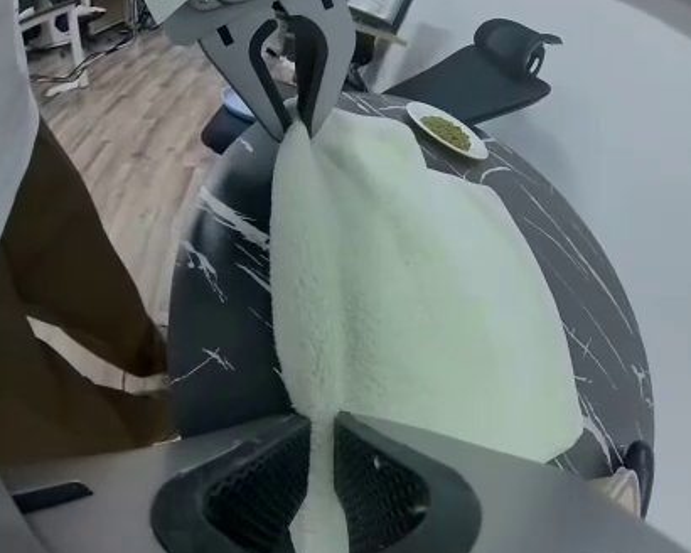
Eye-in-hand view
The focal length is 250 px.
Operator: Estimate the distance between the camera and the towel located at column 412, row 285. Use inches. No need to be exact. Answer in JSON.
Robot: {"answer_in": 6}
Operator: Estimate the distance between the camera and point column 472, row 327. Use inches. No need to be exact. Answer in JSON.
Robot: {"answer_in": 6}
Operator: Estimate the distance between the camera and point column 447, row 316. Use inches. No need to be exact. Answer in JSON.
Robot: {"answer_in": 6}
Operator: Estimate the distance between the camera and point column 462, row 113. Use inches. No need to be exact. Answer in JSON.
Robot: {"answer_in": 22}
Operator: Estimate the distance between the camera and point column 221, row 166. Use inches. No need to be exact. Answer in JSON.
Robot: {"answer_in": 7}
